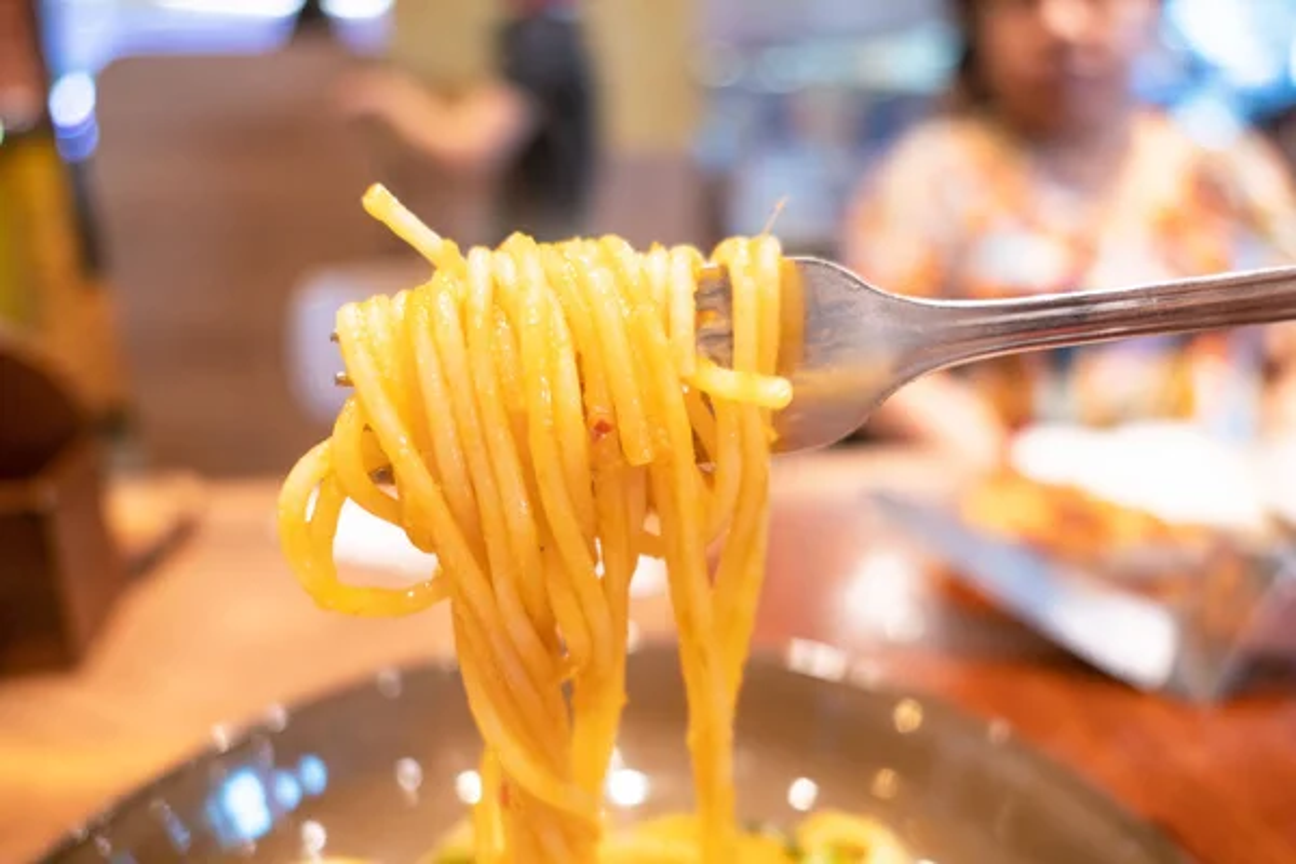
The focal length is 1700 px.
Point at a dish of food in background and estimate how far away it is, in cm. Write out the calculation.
Pixel: (1126, 502)
Endpoints: (964, 491), (1273, 515)
Size in the image = sqrt((1273 - 964)**2 + (515 - 491)**2) = 310 px
Physical size ~ 20.0 cm
Distance from the camera = focal length * physical size / size in the image = 1700 * 20.0 / 310 = 109.7 cm
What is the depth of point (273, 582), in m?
1.109
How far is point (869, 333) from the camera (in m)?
0.756
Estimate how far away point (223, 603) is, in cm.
107.8
